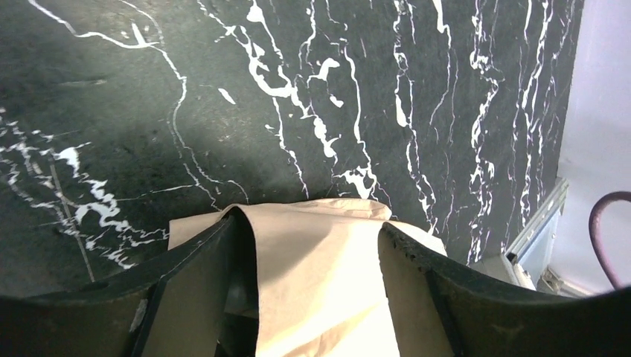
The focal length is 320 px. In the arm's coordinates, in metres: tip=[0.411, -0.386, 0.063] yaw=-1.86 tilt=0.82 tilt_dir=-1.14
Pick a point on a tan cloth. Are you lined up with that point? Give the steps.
Tan cloth: at (323, 301)
Spot straight below the gripper: (304, 219)
Gap right in the image ~ 0.000 m
Gap up in the image ~ -0.039 m
Image right, in the arm's axes = (cos(yaw), sin(yaw)) = (cos(-1.86), sin(-1.86)) = (-0.285, -0.958)
Image up, in the arm's axes = (-sin(yaw), cos(yaw)) = (0.958, -0.285)
Move = gap right * image right + gap up * image up = 0.000 * (-0.285, -0.958) + (-0.039) * (0.958, -0.285) = (-0.037, 0.011) m
New position = tip + move = (0.411, -0.386) + (-0.037, 0.011) = (0.374, -0.375) m
Distance to move = sqrt((-0.037)**2 + 0.011**2) = 0.039 m
Lined up (within 0.02 m)? 0.039 >= 0.02, so no
